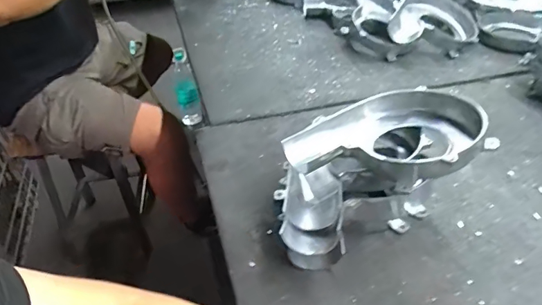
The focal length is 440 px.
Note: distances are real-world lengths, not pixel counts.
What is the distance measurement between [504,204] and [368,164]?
0.197 m

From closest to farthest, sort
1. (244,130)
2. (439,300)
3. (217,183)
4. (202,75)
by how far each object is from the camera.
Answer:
(439,300), (217,183), (244,130), (202,75)

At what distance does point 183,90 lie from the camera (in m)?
1.811

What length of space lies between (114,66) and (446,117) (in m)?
0.924

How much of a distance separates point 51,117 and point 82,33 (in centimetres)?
32.4

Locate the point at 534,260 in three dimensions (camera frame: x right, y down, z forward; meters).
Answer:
(0.285, 0.118, 0.478)

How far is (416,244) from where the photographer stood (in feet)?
1.629

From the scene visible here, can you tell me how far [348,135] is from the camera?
0.542 m

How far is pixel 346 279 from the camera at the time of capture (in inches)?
18.25

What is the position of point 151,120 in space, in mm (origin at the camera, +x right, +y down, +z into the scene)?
(-266, -70, 967)

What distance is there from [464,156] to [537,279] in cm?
16.0

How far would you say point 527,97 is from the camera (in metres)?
0.732

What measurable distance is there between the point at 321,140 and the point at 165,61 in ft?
3.182

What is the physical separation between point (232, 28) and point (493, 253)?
2.330ft

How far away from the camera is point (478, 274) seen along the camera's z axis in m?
0.465

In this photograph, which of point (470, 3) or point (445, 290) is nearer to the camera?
point (445, 290)

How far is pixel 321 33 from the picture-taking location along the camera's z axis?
0.937 meters

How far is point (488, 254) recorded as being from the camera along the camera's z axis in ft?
1.596

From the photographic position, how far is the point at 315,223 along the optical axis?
0.474m

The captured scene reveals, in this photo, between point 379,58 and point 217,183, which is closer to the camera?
point 217,183

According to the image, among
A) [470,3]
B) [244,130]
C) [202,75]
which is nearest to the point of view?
[244,130]

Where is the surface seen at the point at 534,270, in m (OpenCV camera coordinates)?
(0.279, 0.126, 0.466)

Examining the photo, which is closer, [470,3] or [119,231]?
[470,3]
